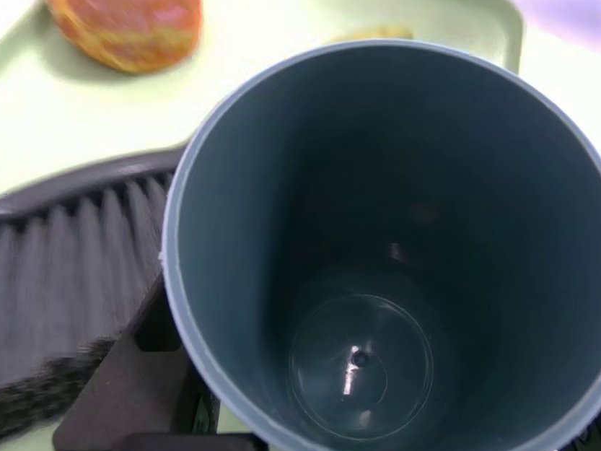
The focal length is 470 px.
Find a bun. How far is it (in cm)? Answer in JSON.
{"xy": [127, 14], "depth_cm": 21.6}
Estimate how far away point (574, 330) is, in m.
0.079
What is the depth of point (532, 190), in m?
0.093
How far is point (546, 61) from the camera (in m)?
0.296
